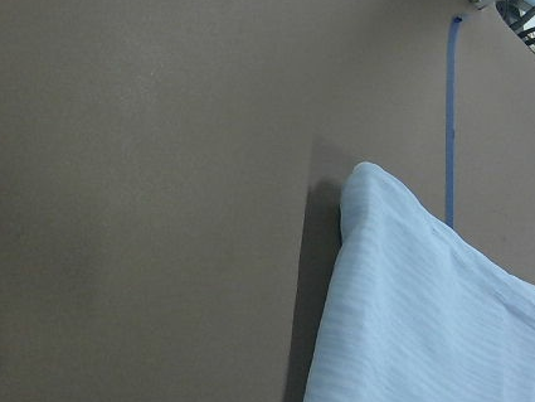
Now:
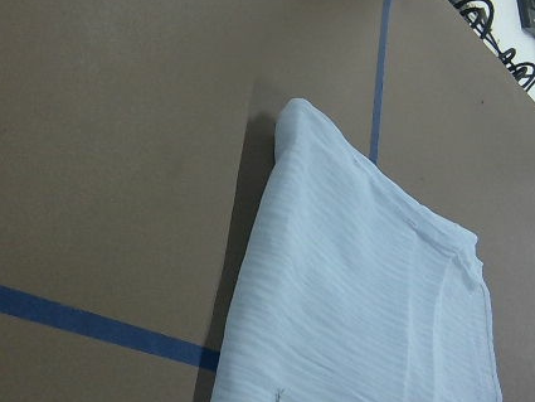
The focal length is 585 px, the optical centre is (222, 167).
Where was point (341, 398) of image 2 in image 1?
out of view
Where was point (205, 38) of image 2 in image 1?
[256, 98]
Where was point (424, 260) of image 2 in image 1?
[517, 339]
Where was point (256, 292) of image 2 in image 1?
out of view
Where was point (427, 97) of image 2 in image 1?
[502, 144]
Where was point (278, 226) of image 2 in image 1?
[353, 322]
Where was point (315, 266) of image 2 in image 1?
[396, 364]
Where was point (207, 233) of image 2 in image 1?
[267, 335]
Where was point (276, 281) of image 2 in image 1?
[354, 393]
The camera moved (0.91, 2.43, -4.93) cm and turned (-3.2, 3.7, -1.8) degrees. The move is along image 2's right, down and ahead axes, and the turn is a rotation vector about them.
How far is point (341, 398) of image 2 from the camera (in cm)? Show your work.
Match in image 1: out of view, so can't triangulate
Depth by eye ≈ 35.9 cm
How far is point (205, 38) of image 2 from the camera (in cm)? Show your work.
Match in image 1: (256, 98)
Lens distortion: small
Corrected for the turn = (256, 98) rotated by (3.2, -3.7, 1.8) degrees = (221, 65)
Shift in y = 65 - 38 = 27 px
Pixels from centre = 65 - 167 = -102 px
Depth = (focal length * move down - pixels from centre * move ahead) / shift = (585 * 2.43 - (-102) * (-4.93)) / 27 = (1421.55 - 502.86) / 27 = 918.69 / 27 = 34.0 cm
